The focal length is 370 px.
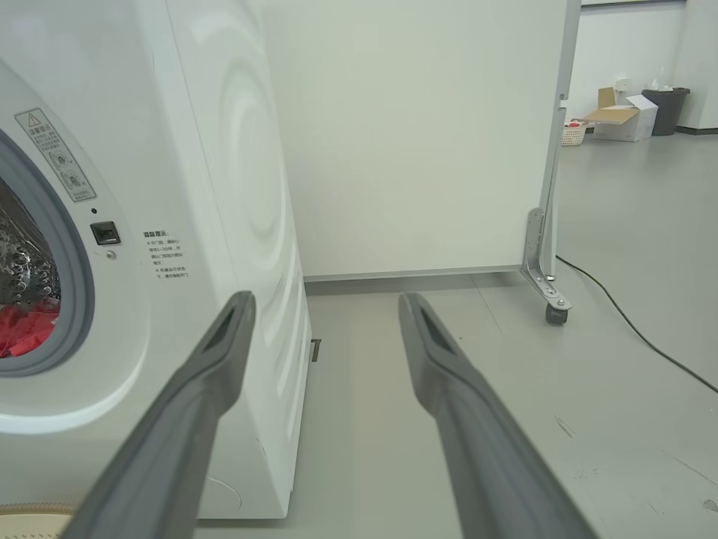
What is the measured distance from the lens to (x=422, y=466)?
1.944 ft

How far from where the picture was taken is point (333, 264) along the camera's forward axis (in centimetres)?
99.3

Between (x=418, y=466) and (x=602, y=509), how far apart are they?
258 mm

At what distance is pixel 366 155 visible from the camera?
864 mm

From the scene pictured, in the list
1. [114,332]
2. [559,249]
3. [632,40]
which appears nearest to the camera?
[114,332]

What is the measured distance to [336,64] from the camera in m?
0.775

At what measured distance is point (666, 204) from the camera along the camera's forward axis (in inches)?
61.53

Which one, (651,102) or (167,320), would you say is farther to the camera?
(651,102)

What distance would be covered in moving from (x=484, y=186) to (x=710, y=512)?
694mm

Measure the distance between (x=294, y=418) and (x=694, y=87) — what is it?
3.040m

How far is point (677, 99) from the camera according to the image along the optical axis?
7.966 feet

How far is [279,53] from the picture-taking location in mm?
757

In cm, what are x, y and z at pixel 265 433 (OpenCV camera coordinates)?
(-11.2, 19.7, 41.9)

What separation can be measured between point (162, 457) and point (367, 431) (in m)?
0.652

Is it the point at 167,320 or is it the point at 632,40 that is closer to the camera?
the point at 167,320

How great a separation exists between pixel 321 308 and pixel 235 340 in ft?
3.103

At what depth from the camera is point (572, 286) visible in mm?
1072

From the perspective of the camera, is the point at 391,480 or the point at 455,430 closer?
the point at 455,430

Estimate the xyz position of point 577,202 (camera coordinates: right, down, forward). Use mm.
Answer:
(892, -272, 1642)

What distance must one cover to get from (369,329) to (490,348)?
27.9 centimetres

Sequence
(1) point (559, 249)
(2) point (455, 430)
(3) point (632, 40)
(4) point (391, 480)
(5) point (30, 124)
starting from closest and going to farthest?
(2) point (455, 430) < (5) point (30, 124) < (4) point (391, 480) < (1) point (559, 249) < (3) point (632, 40)

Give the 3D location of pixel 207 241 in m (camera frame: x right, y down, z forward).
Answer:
(-0.129, -0.024, 0.304)

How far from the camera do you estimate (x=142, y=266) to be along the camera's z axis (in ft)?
0.992
